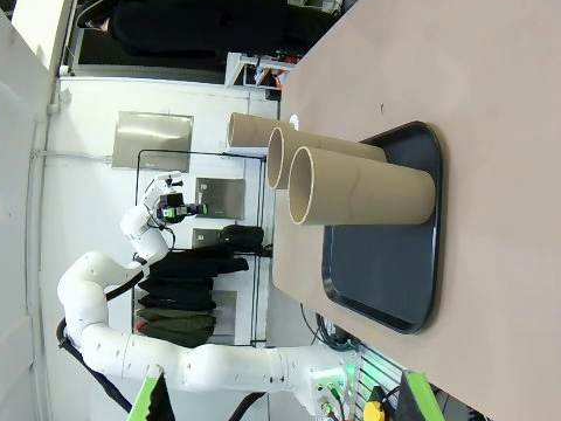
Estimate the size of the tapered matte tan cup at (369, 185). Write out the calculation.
Actual span: about 17.1 cm
Opposite edges: (289, 185), (434, 185)
Span in pixels = 434 - 289 = 145 px
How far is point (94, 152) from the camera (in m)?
3.834
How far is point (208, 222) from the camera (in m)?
4.284
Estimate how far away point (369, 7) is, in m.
0.616
